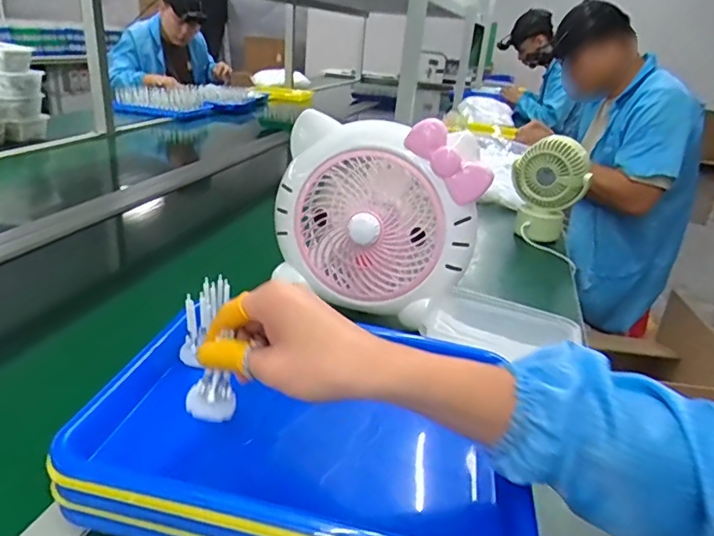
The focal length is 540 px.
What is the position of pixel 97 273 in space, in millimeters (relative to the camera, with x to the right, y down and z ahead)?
(-809, 16, 1654)

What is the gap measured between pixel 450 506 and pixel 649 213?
96.4cm

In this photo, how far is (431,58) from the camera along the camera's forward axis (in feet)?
6.702

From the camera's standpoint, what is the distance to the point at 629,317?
1308 millimetres

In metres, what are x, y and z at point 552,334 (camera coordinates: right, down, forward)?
(0.217, 0.074, 0.603)

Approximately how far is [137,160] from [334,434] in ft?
5.666

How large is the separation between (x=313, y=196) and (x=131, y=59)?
1.532m

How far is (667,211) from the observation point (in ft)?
3.630

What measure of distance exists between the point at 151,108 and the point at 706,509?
167.8 cm

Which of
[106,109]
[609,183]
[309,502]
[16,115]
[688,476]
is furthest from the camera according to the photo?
[106,109]

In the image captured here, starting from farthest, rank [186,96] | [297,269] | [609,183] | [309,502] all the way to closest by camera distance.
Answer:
[186,96] → [609,183] → [297,269] → [309,502]

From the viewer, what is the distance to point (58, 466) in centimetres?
34.7

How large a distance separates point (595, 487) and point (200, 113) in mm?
1553

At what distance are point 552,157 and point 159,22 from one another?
1593mm

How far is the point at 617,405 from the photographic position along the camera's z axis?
1.090 ft

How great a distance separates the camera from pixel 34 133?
4.236ft

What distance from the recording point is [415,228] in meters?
0.629

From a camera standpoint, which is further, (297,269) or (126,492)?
(297,269)

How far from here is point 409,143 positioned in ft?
1.962

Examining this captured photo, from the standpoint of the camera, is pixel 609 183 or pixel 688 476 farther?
pixel 609 183

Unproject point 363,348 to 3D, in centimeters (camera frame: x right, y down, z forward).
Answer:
(0.4, 5.2, 34.8)

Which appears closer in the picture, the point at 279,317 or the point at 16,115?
the point at 279,317

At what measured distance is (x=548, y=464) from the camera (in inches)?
13.12
